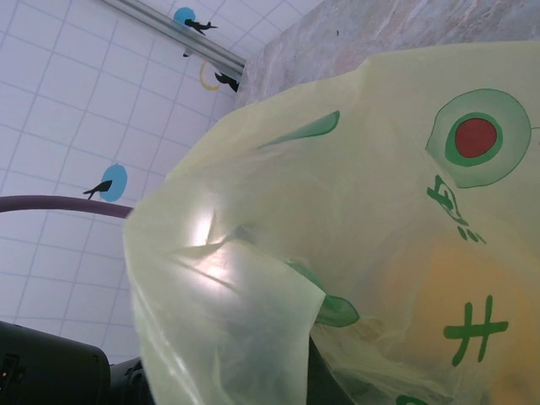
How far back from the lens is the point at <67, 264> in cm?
about 67.4 cm
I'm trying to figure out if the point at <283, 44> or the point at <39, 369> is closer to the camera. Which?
the point at <39, 369>
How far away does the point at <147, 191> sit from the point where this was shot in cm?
about 74.9 cm
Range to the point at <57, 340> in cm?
about 15.3 cm
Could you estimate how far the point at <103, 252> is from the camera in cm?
about 70.8 cm
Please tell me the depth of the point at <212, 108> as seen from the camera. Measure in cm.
about 82.4 cm
